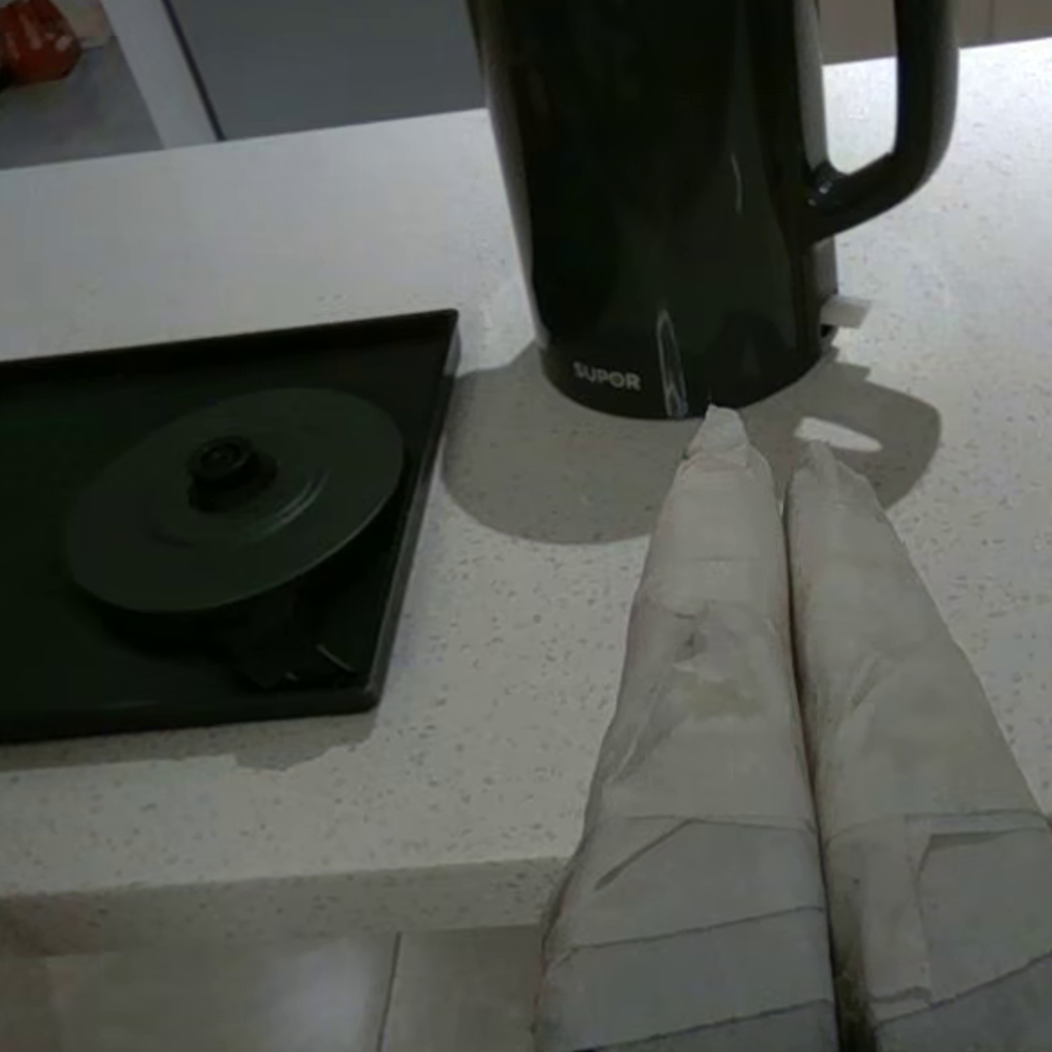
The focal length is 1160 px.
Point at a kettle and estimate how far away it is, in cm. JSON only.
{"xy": [692, 155], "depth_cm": 42.1}
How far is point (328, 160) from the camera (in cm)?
74.0
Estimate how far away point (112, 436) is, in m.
0.534
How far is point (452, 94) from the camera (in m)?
1.815
